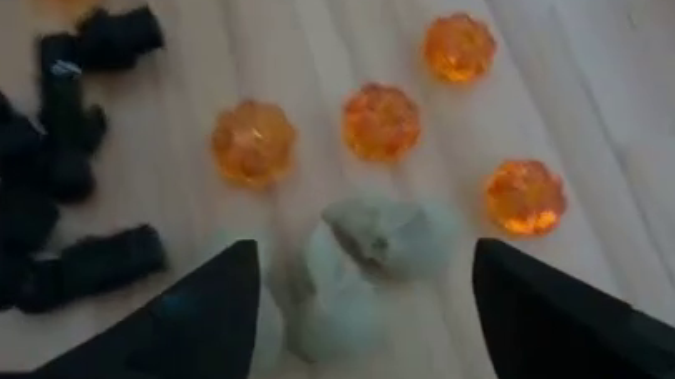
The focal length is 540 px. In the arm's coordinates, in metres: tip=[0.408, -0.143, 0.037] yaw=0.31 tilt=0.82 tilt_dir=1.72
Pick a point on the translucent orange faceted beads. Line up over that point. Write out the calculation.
Translucent orange faceted beads: at (255, 142)
Spot straight below the gripper: (334, 295)
Error right in the image ≈ -0.022 m
Error up in the image ≈ 0.040 m
Image right, in the arm's axes = (cos(yaw), sin(yaw)) = (cos(0.31), sin(0.31)) = (0.952, 0.305)
Image up, in the arm's axes = (-sin(yaw), cos(yaw)) = (-0.305, 0.952)
Move = error right · image right + error up · image up = -0.022 · (0.952, 0.305) + 0.040 · (-0.305, 0.952) = (-0.033, 0.031) m
Target = tip + move = (0.408, -0.143) + (-0.033, 0.031) = (0.375, -0.112) m
Length of the move = √((-0.033)² + 0.031²) = 0.045 m
Lined up before moving (within 0.02 m)? 0.045 ≥ 0.02, so no
